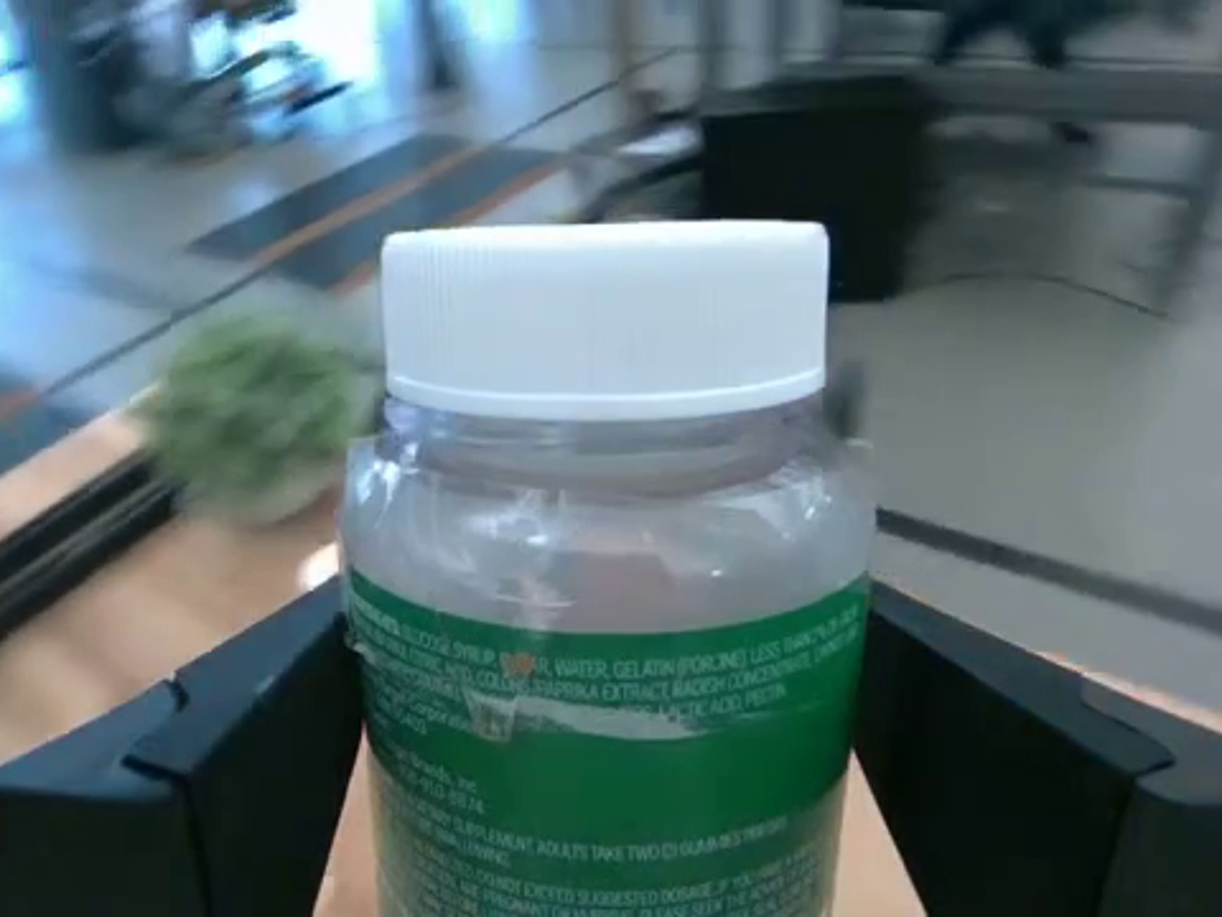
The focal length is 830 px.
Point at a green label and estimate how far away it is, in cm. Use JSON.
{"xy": [607, 765], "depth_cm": 7.7}
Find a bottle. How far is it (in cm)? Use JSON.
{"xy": [607, 526], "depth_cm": 7.6}
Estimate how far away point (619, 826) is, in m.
0.078
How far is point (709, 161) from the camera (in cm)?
203.6
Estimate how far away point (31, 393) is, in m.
2.392
